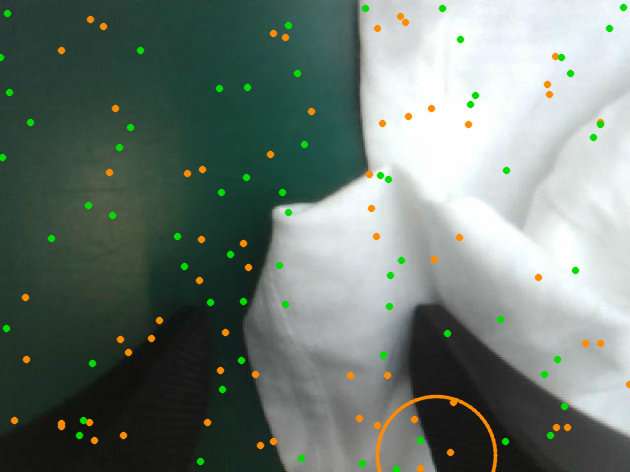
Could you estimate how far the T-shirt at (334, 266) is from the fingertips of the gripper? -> Around 2.3 centimetres to the T-shirt at (334, 266).
